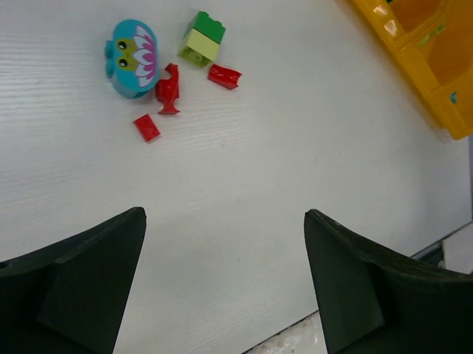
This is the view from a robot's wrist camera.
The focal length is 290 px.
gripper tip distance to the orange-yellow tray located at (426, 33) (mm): 447
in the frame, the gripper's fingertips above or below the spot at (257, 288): above
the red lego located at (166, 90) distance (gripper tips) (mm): 180
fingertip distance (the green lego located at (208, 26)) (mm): 219
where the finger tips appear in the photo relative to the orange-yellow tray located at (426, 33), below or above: below
